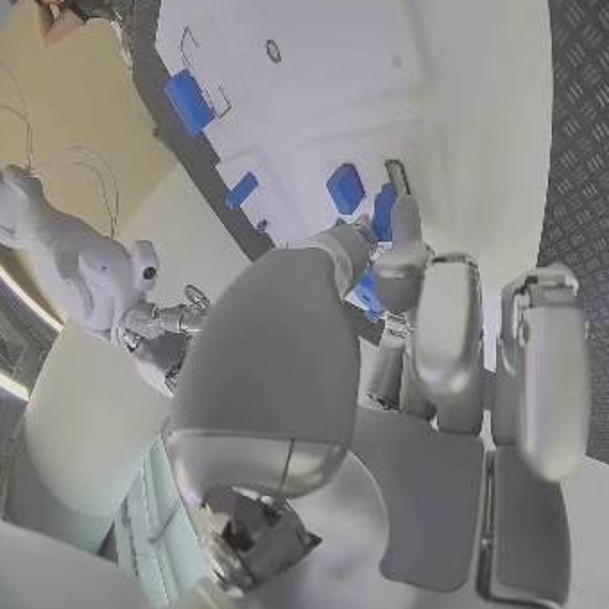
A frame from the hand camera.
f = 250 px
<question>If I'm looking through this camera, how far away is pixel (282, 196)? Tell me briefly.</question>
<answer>243 mm or so.</answer>
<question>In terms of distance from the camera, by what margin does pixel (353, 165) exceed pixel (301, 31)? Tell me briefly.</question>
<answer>Something like 42 mm.</answer>
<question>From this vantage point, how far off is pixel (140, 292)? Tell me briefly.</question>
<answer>I'd estimate 302 mm.</answer>
